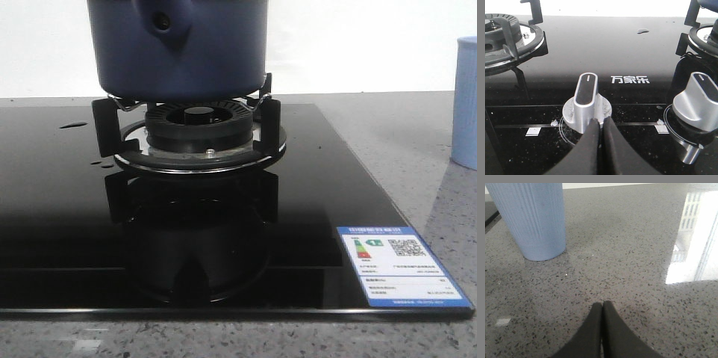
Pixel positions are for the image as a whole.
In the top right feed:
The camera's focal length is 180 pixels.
viewer distance to the silver stove knob @ (586, 100): 0.131 m
viewer distance to the spot at pixel (658, 143): 0.158 m
viewer distance to the spot at pixel (549, 120): 0.180 m
viewer distance to the spot at pixel (563, 120): 0.179 m
viewer distance to the spot at pixel (488, 51): 0.278 m
viewer distance to the spot at pixel (596, 123): 0.102 m
range the spot at pixel (550, 159) to the silver stove knob @ (586, 100): 0.059 m
